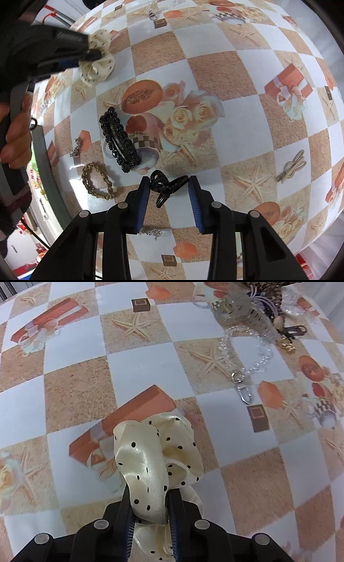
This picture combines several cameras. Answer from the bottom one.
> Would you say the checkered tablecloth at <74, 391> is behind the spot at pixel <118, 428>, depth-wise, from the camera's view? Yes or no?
yes
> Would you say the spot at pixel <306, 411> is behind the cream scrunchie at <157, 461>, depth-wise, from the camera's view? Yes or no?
yes
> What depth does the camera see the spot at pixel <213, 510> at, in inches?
5.6 inches
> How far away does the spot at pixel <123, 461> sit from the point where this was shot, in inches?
4.1 inches
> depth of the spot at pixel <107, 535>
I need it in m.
0.068 metres
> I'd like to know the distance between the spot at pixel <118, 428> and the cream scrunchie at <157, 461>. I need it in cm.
3.2 centimetres
